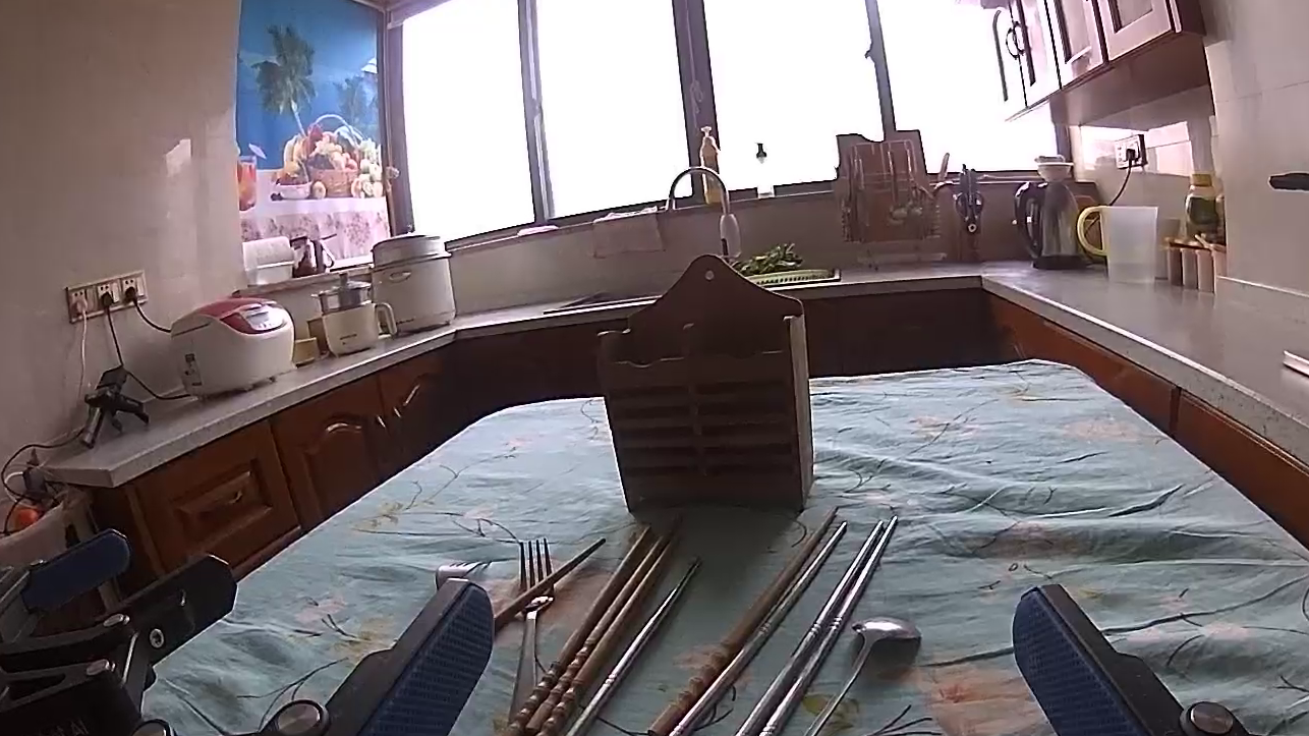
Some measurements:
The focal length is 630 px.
true width of the brown wooden utensil holder @ (704, 382) (inches)	6
the rice cooker @ (229, 345) observed depth (inches)	37
